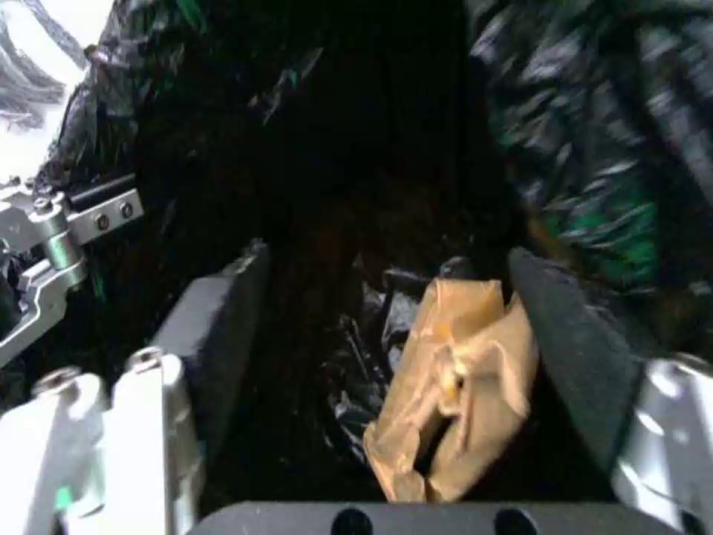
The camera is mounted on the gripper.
| the tan wrapper at x=453, y=376 observed depth | 8 inches |
| depth of the spot at x=116, y=253 | 7 inches |
| sensor-to-spot at x=444, y=296 distance | 8 inches |
| the spot at x=114, y=199 depth | 6 inches |
| closer to viewer the spot at x=67, y=63 vs the spot at x=90, y=91 | the spot at x=90, y=91 |
| depth to the spot at x=42, y=33 | 14 inches |
